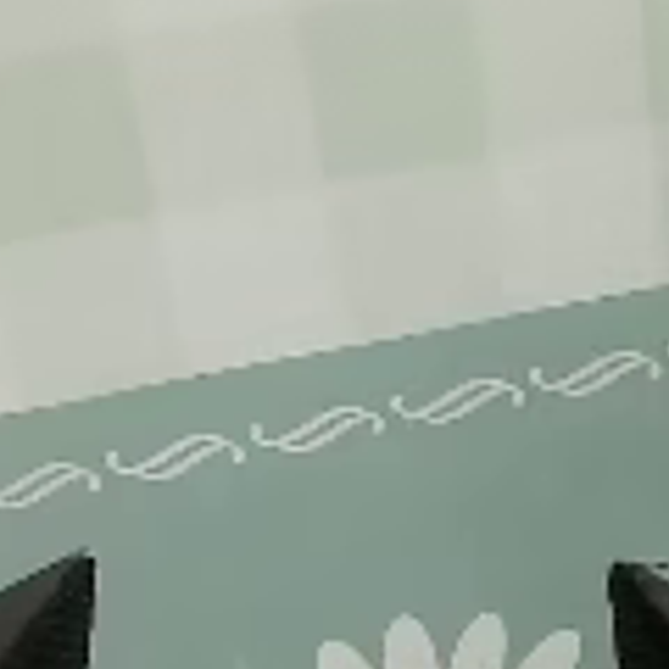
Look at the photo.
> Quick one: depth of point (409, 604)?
About 33.2 cm
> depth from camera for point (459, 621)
About 33.5 cm
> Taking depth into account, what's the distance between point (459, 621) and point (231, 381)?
About 8.5 cm
